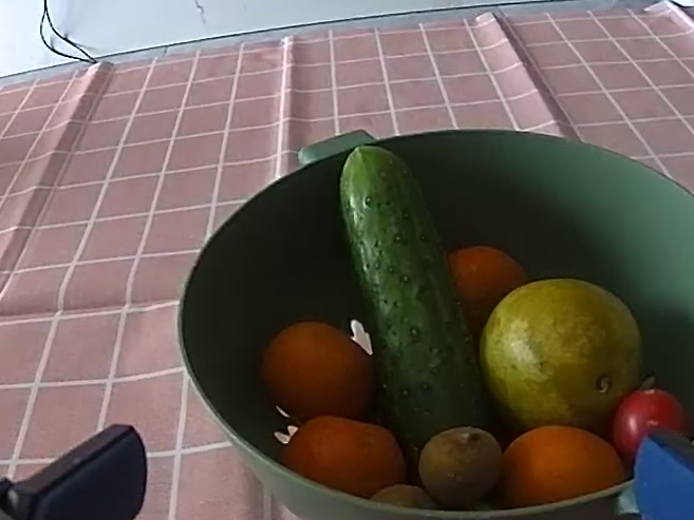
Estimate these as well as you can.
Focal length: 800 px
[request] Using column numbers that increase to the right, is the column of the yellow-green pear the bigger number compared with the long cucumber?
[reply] yes
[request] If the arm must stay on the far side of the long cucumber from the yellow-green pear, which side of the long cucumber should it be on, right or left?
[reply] left
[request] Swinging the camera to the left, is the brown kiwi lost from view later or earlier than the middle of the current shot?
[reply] earlier
